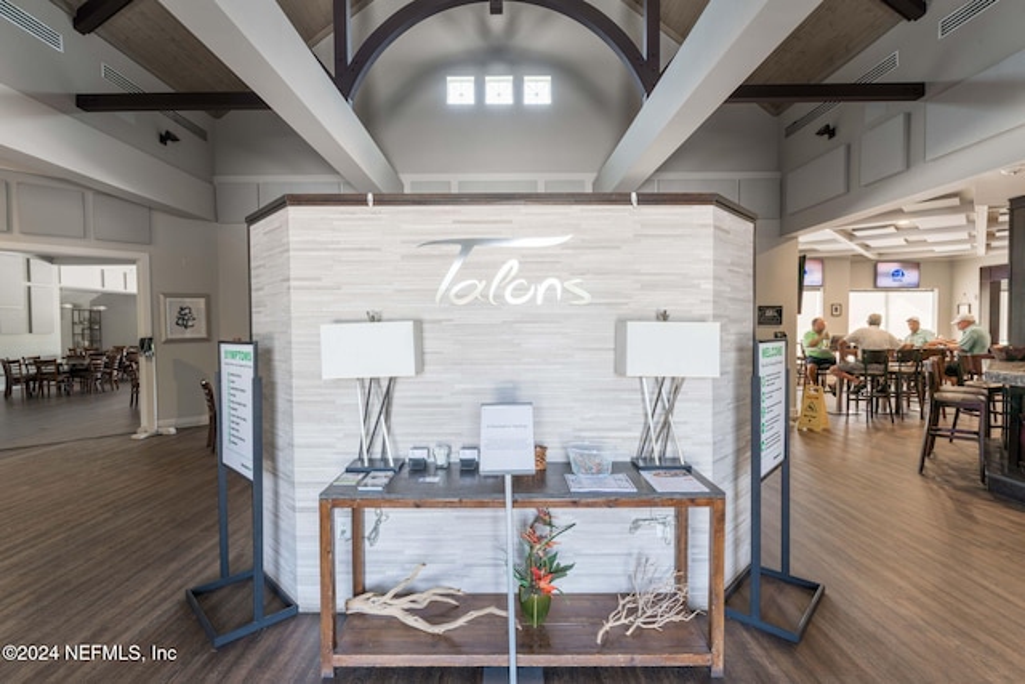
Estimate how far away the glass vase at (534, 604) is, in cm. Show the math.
Edge pixels: (534, 590), (534, 627)
Physical size ~ 16.2 cm
Size in the image = 627 - 590 = 37 px
Focal length ~ 480 px
Depth = focal length * physical size / size in the image = 480 * 16.2 / 37 = 210.2 cm
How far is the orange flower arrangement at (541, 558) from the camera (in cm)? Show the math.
Edge pixels: (545, 509), (545, 595)
Physical size ~ 38.8 cm
Size in the image = 595 - 509 = 86 px
Depth = focal length * physical size / size in the image = 480 * 38.8 / 86 = 216.6 cm
